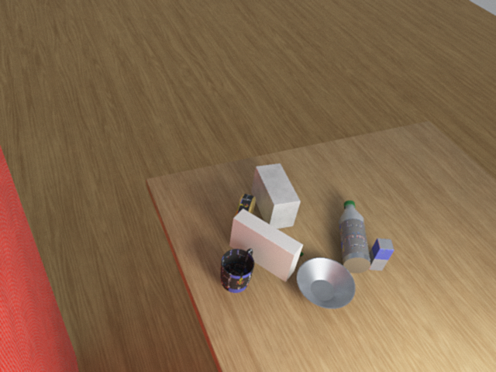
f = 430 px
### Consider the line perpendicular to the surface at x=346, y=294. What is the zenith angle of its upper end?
42 deg

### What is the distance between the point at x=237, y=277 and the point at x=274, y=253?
11 centimetres

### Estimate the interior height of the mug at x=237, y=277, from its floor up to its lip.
7 centimetres

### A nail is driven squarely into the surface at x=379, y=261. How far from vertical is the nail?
90 deg

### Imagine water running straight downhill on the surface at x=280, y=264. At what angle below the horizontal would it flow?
90 deg

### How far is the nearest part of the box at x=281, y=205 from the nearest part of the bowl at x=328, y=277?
13 centimetres

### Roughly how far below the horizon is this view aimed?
44 deg

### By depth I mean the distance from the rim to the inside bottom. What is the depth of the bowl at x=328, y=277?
3 centimetres

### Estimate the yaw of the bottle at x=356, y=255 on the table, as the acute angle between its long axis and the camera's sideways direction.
86 deg

